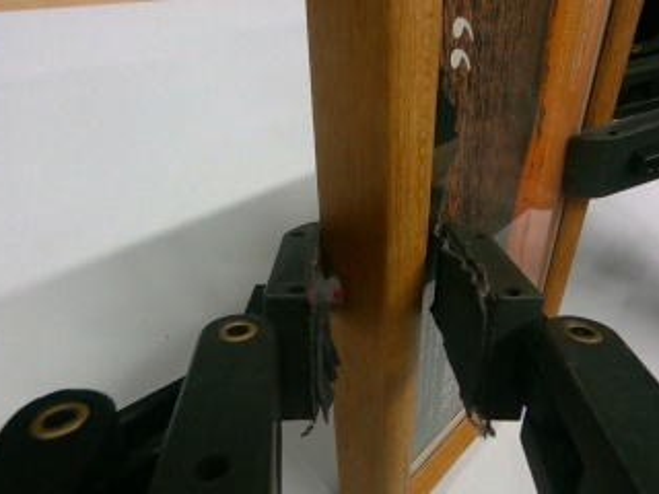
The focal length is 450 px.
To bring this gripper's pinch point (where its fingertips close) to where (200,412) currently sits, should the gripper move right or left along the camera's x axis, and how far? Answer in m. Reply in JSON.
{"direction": "left", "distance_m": 0.029}

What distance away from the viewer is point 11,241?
0.612 ft

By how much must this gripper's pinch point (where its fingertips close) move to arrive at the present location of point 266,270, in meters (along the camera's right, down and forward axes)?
(-0.042, 0.003, 0.096)

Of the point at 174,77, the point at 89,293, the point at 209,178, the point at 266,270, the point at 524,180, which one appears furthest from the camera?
the point at 174,77

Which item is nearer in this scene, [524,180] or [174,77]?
[524,180]

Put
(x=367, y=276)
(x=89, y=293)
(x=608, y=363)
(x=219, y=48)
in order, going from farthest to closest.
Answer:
1. (x=219, y=48)
2. (x=89, y=293)
3. (x=367, y=276)
4. (x=608, y=363)

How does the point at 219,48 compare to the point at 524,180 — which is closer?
the point at 524,180

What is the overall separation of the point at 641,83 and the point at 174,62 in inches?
10.53

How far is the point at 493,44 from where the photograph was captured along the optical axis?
0.287 ft

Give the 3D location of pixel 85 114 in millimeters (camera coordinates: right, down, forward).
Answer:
(-133, -73, 247)

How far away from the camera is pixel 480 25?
3.26 inches

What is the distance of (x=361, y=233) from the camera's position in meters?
0.08

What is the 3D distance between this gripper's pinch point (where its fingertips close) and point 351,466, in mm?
58

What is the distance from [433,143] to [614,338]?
0.04 metres

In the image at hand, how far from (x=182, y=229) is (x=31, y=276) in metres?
0.06

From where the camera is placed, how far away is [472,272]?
0.267 feet

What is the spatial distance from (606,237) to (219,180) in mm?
256

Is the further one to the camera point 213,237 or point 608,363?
point 213,237

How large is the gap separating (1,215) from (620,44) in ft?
0.80

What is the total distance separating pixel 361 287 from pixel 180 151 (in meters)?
0.19

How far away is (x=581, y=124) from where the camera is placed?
0.15 metres

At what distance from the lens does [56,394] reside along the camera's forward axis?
62 mm

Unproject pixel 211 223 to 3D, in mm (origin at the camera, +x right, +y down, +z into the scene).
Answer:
(-57, -11, 219)

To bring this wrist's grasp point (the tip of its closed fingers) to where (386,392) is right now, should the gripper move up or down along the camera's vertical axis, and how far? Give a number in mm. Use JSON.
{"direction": "down", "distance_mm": 24}

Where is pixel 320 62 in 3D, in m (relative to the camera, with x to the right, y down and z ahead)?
(-0.002, -0.031, 0.074)

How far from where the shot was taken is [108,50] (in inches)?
11.44

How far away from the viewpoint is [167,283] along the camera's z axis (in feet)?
0.63
